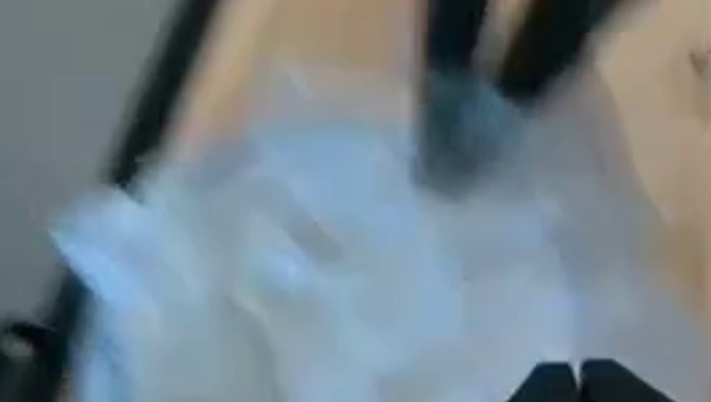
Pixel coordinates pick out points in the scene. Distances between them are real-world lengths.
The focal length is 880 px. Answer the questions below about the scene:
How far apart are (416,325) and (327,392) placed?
1.7 centimetres

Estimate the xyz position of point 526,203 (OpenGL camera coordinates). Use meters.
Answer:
(0.029, 0.000, -0.145)

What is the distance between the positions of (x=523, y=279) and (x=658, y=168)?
176mm

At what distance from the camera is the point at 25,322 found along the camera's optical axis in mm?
292

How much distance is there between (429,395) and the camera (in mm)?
130

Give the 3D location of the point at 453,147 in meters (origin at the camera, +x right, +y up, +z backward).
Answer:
(0.017, 0.009, -0.150)

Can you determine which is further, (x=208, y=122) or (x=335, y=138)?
(x=208, y=122)

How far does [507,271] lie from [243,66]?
22.3 centimetres

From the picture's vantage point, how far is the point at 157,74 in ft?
1.141

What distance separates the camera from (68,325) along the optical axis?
289mm

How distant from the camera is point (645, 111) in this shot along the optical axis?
12.12 inches

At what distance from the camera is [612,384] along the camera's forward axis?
93mm

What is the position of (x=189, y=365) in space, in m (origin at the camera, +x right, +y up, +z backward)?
(-0.025, -0.026, -0.140)

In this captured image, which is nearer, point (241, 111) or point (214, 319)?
point (214, 319)

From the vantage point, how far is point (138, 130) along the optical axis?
33.2cm

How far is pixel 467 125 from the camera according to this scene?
151 mm

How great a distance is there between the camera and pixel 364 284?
14.1 centimetres

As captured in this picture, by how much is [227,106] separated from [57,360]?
10.7 cm

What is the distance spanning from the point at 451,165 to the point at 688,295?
15.0 centimetres
